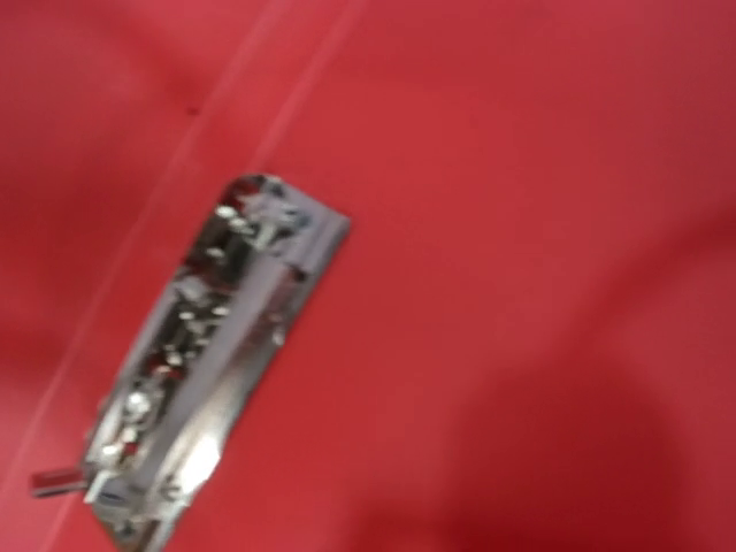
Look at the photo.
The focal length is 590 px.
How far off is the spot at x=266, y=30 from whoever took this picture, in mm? Looks like 146 millimeters.
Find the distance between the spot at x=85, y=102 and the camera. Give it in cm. Depth: 15.1 centimeters.
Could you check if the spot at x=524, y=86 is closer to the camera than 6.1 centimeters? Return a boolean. False
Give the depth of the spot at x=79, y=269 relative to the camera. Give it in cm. About 15.1 centimeters from the camera.
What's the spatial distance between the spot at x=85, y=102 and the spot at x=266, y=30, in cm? About 5.5 centimeters, straight-line.
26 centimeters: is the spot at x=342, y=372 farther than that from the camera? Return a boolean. False
